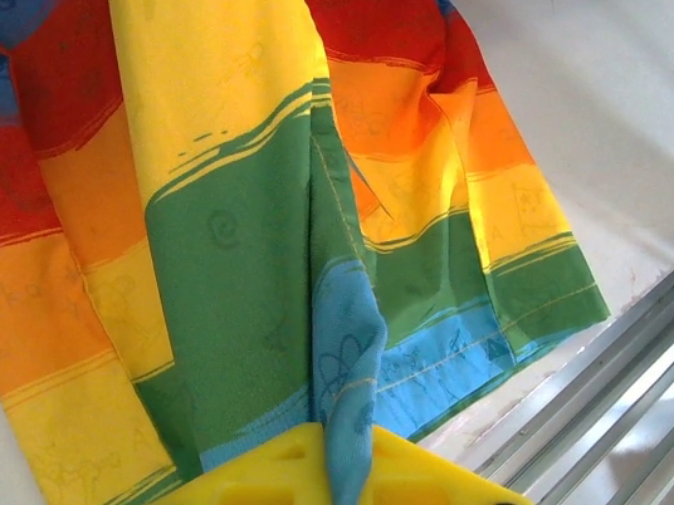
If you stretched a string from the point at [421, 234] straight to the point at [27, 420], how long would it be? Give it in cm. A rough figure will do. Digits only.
20

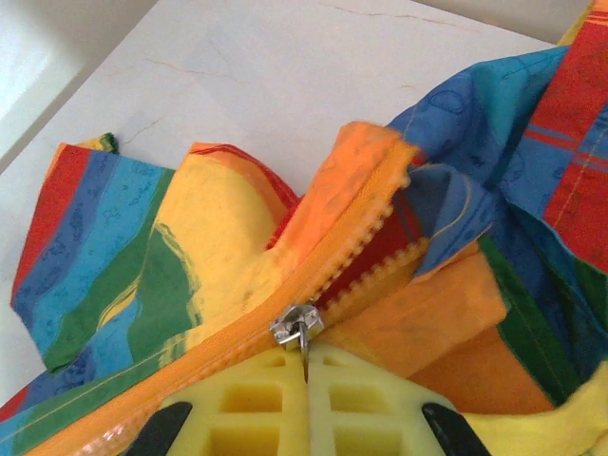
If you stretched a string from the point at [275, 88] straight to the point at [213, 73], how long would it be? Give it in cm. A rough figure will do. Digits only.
9

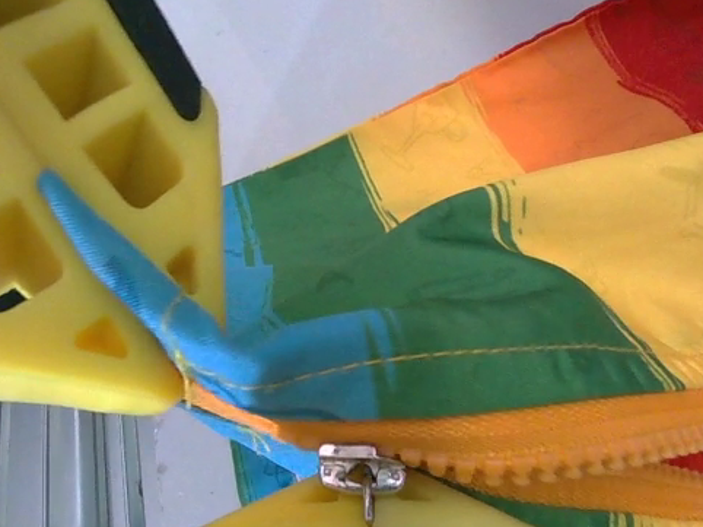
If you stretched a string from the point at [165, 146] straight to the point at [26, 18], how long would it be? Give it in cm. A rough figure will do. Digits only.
2

